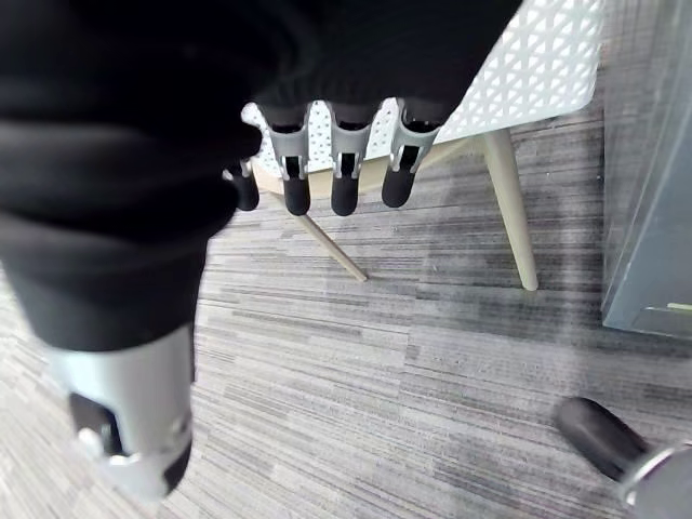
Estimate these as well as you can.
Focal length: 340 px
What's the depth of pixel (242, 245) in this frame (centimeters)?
Looks like 103.1 cm.

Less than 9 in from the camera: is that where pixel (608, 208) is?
No

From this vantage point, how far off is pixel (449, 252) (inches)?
It's about 28.0 in away.

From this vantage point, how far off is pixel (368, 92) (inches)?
I'd estimate 3.1 in.

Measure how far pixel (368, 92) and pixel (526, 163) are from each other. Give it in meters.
Around 0.750 m.

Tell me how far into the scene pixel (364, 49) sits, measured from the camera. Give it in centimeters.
The depth is 6.3 cm.

